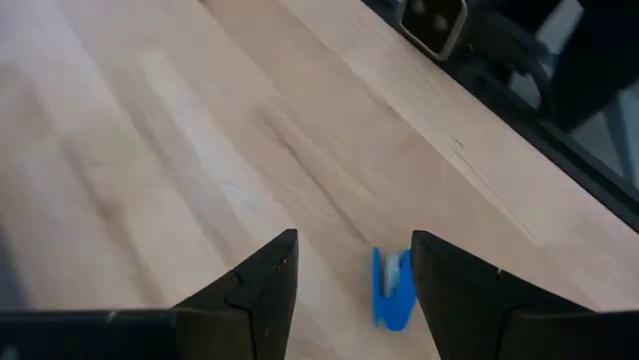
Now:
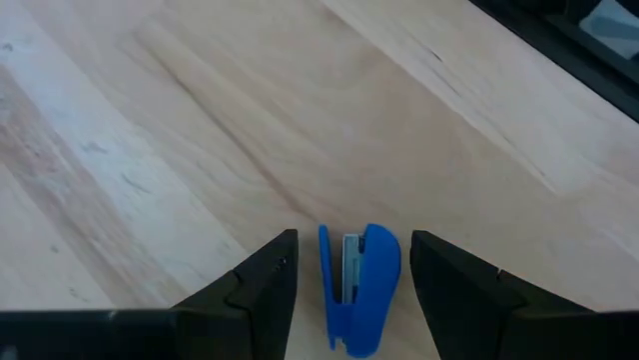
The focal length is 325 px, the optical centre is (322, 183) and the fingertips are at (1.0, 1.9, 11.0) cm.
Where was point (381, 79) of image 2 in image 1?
[421, 156]
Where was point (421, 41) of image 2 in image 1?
[451, 132]
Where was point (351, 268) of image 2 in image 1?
[393, 277]
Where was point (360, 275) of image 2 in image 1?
[399, 282]
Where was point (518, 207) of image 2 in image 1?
[508, 250]
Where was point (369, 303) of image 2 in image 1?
[402, 298]
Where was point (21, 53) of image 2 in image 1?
[187, 117]
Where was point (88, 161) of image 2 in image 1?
[226, 191]
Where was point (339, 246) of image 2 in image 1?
[383, 262]
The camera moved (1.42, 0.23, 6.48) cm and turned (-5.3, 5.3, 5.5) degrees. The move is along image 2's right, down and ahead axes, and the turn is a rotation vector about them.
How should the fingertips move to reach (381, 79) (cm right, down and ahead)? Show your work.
Same point in image 1: (421, 156)
Lens distortion: small
Corrected for the turn = (421, 156) rotated by (5.3, -5.3, -5.5) degrees = (386, 119)
Disparity in y = 119 - 79 = 40 px
Pixels from centre = 119 - 183 = -64 px
Depth = (focal length * move down - pixels from centre * move ahead) / disparity = (325 * 0.23 - (-64) * 6.48) / 40 = (74.75 - (-414.72)) / 40 = 489.47 / 40 = 12.2 cm
Right of the camera = (x - centre x) * depth / focal length = (381 - 322) * 12.2 / 325 = 2.2 cm
Down from the camera = (y - centre y) * depth / focal length = (79 - 183) * 12.2 / 325 = -3.9 cm
Offset = (right, down, depth) - fingertips = (2.2, -3.9, 12.2) - (1.0, 1.9, 11.0) = (1.2, -5.8, 1.2) cm
Would the fingertips close on that exact spot? no
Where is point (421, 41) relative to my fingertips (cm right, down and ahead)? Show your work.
Same point in image 1: (451, 132)
Lens distortion: small
Corrected for the turn = (451, 132) rotated by (5.3, -5.3, -5.5) degrees = (413, 92)
Disparity in y = 92 - 41 = 51 px
Pixels from centre = 92 - 183 = -91 px
Depth = (focal length * move down - pixels from centre * move ahead) / disparity = (325 * 0.23 - (-91) * 6.48) / 51 = (74.75 - (-589.68)) / 51 = 664.43 / 51 = 13.0 cm
Right of the camera = (x - centre x) * depth / focal length = (421 - 322) * 13.0 / 325 = 4.0 cm
Down from the camera = (y - centre y) * depth / focal length = (41 - 183) * 13.0 / 325 = -5.7 cm
Offset = (right, down, depth) - fingertips = (4.0, -5.7, 13.0) - (1.0, 1.9, 11.0) = (3.0, -7.6, 2.0) cm
Would the fingertips close on that exact spot? no
